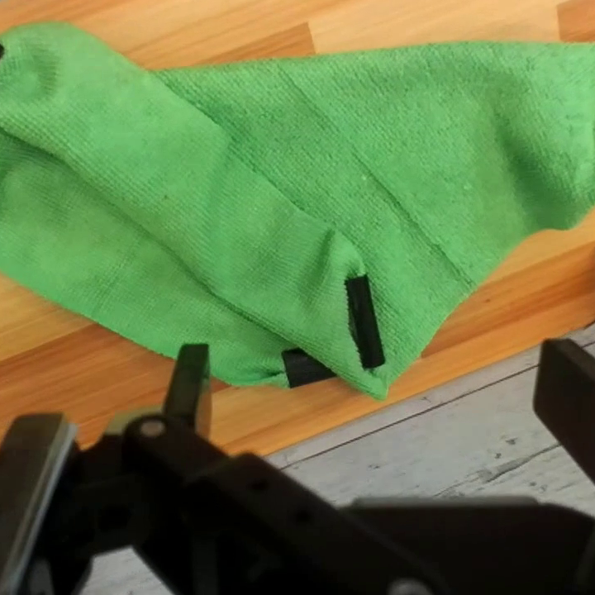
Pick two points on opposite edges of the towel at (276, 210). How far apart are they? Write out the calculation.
Physical span ≈ 14.9 cm
Edge pixels: (270, 384), (283, 59)
Span in the image = √((283 − 270)² + (384 − 59)²) = 325 px
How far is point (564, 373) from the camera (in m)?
0.15
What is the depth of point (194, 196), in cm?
24.7
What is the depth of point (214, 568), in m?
0.10
